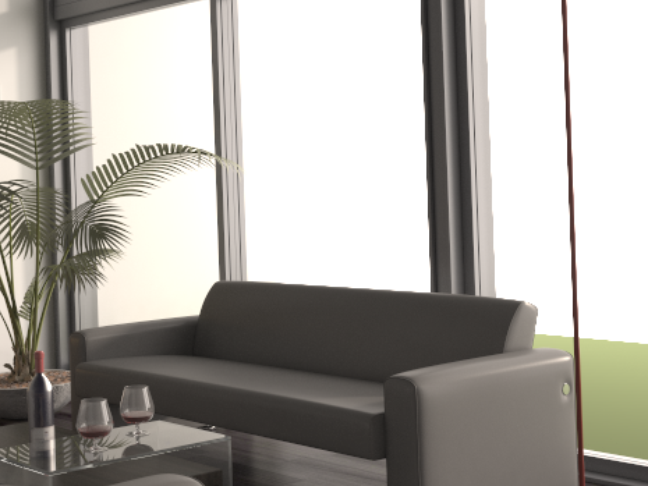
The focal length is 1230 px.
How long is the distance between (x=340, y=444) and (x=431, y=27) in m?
1.98

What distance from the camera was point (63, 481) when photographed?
3.87 m

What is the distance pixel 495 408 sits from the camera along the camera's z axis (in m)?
4.19

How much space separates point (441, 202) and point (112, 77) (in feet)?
11.0

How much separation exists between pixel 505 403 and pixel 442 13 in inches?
69.7

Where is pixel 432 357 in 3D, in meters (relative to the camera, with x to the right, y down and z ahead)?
(0.40, 0.42, 4.69)

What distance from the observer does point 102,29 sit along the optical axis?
7854 mm

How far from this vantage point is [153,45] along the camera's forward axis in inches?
320

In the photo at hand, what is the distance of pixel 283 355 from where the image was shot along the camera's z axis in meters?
5.28

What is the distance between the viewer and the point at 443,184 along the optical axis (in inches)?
207

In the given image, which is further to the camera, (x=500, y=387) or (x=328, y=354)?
(x=328, y=354)

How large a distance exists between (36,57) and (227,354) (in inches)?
114

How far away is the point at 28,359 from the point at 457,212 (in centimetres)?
245

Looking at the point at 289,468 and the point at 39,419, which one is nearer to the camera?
the point at 39,419

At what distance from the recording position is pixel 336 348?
5060 millimetres

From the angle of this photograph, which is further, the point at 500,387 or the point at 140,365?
the point at 140,365

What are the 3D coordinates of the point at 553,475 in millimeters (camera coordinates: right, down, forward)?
(787, 800, 4410)

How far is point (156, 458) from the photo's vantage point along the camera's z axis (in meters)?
4.17

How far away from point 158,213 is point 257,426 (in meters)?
3.95

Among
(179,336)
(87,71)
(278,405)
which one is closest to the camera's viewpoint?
(278,405)

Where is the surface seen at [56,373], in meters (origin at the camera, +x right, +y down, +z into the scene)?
(-1.43, 0.70, 6.54)

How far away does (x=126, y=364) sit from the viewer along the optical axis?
5.20 metres

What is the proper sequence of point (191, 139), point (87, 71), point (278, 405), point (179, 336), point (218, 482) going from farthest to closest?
point (191, 139) → point (87, 71) → point (179, 336) → point (278, 405) → point (218, 482)
